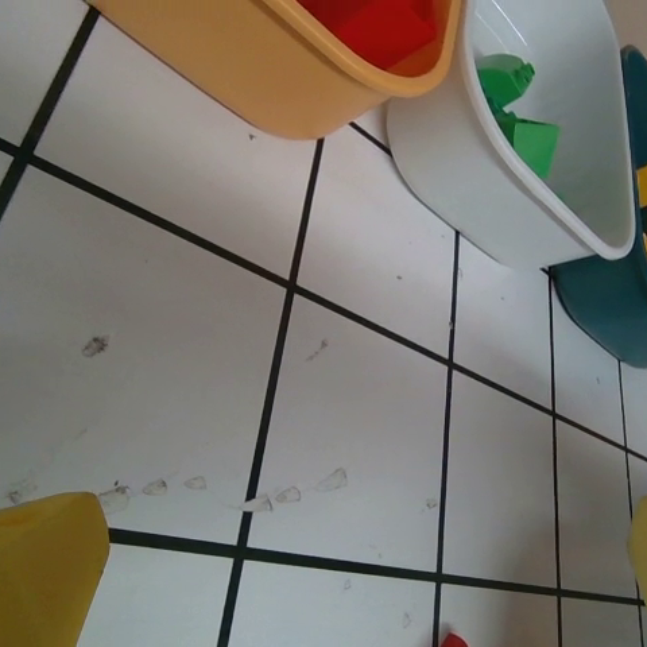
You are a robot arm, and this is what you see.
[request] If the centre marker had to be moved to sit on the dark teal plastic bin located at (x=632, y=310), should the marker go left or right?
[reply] right
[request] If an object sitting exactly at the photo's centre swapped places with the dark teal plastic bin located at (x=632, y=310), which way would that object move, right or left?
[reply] right
